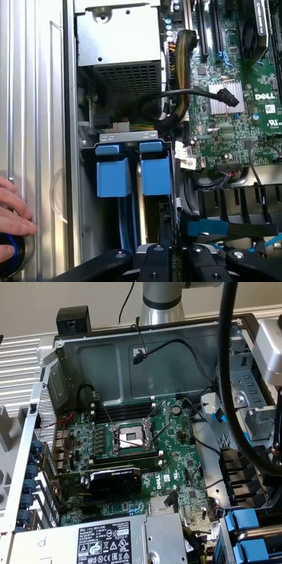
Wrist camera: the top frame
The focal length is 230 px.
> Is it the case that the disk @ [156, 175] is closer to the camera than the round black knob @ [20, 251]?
yes
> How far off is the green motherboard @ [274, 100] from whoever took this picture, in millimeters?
about 307 millimeters
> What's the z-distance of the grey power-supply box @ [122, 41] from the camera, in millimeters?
about 179 millimeters
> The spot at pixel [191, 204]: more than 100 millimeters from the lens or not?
yes
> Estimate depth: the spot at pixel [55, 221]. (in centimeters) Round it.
about 34 centimeters
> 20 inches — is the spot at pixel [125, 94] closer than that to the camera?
yes
